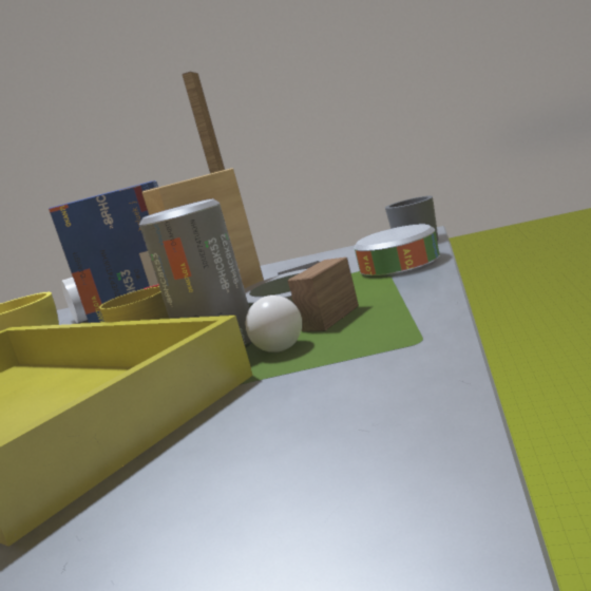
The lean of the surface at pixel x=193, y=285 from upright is 0°.
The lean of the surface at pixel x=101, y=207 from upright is 0°.
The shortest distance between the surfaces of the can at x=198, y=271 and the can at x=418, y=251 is 5.9 inches.
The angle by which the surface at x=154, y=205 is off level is 90°.
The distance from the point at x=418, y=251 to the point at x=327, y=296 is 5.7 inches.
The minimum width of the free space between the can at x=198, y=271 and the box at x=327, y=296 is 1.5 inches.
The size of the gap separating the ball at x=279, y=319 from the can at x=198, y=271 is 0.6 inches.
